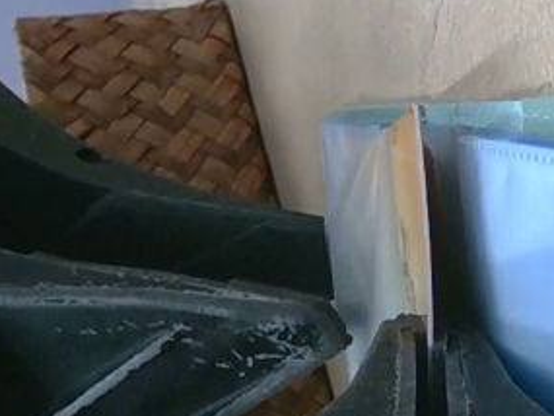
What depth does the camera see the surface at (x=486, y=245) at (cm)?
14.2 cm

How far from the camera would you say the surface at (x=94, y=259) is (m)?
0.230 m

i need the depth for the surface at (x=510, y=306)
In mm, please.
137 mm

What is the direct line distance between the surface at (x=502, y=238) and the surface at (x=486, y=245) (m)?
0.006 m

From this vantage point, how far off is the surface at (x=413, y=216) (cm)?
15.5 cm

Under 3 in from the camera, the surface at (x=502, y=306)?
no

